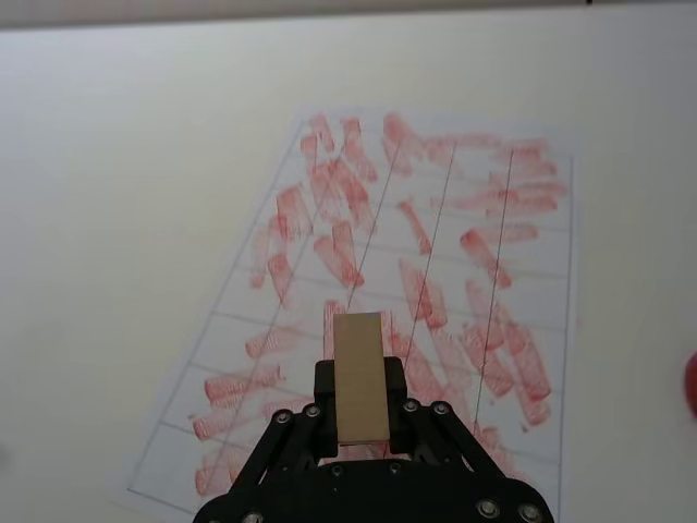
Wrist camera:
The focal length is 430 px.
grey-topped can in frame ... No
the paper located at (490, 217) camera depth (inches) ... 10
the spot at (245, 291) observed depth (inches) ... 10
